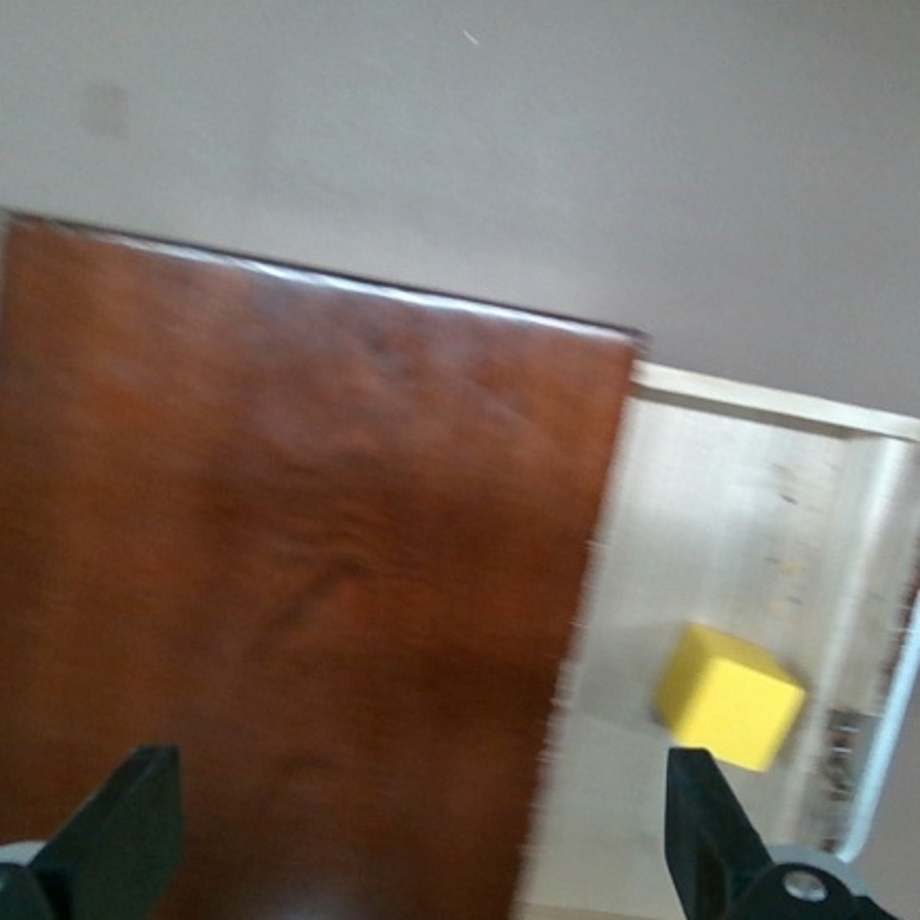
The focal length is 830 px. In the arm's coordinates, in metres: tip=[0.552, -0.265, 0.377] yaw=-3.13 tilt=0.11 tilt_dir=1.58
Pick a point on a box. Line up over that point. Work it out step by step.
Box: pixel (280, 605)
Spot straight below the gripper: (451, 528)
Error right in the image ≈ -0.073 m
Error up in the image ≈ -0.032 m
Image right, in the arm's axes = (cos(yaw), sin(yaw)) = (cos(-3.13), sin(-3.13)) = (-1.000, -0.012)
Image up, in the arm's axes = (-sin(yaw), cos(yaw)) = (0.012, -1.000)
Move = error right × image right + error up × image up = -0.073 × (-1.000, -0.012) + (-0.032) × (0.012, -1.000) = (0.073, 0.033) m
Target = tip + move = (0.552, -0.265) + (0.073, 0.033) = (0.625, -0.232) m
Distance to move = √(0.073² + 0.033²) = 0.080 m
Lined up before moving (within 0.02 m)? 0.080 ≥ 0.02, so no
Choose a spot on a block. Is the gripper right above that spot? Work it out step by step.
Block: pixel (725, 695)
Spot straight below the gripper: (451, 528)
Error right in the image ≈ 0.128 m
Error up in the image ≈ -0.098 m
Image right, in the arm's axes = (cos(yaw), sin(yaw)) = (cos(-3.13), sin(-3.13)) = (-1.000, -0.012)
Image up, in the arm's axes = (-sin(yaw), cos(yaw)) = (0.012, -1.000)
Move = error right × image right + error up × image up = 0.128 × (-1.000, -0.012) + (-0.098) × (0.012, -1.000) = (-0.129, 0.096) m
Target = tip + move = (0.552, -0.265) + (-0.129, 0.096) = (0.423, -0.169) m
Distance to move = √((-0.129)² + 0.096²) = 0.161 m
Lined up (within 0.02 m)? 0.161 ≥ 0.02, so no
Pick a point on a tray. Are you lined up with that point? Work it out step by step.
Tray: pixel (748, 541)
Spot straight below the gripper: (451, 528)
Error right in the image ≈ 0.154 m
Error up in the image ≈ -0.039 m
Image right, in the arm's axes = (cos(yaw), sin(yaw)) = (cos(-3.13), sin(-3.13)) = (-1.000, -0.012)
Image up, in the arm's axes = (-sin(yaw), cos(yaw)) = (0.012, -1.000)
Move = error right × image right + error up × image up = 0.154 × (-1.000, -0.012) + (-0.039) × (0.012, -1.000) = (-0.154, 0.037) m
Target = tip + move = (0.552, -0.265) + (-0.154, 0.037) = (0.398, -0.228) m
Distance to move = √((-0.154)² + 0.037²) = 0.158 m
Lined up (within 0.02 m)? 0.158 ≥ 0.02, so no
